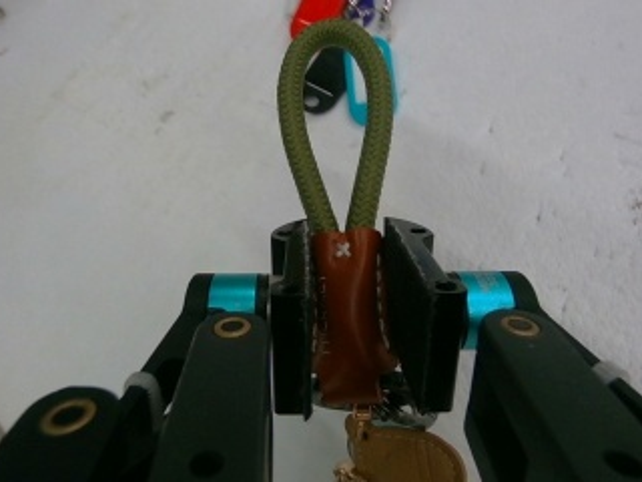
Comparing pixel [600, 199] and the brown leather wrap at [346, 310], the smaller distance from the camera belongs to the brown leather wrap at [346, 310].
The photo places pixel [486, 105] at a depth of 18.3 centimetres.
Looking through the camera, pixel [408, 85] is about 19.8 centimetres away.
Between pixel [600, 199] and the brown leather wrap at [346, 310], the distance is 11.1 centimetres.
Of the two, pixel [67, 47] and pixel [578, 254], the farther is pixel [67, 47].
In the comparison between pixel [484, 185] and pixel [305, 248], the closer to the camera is pixel [305, 248].
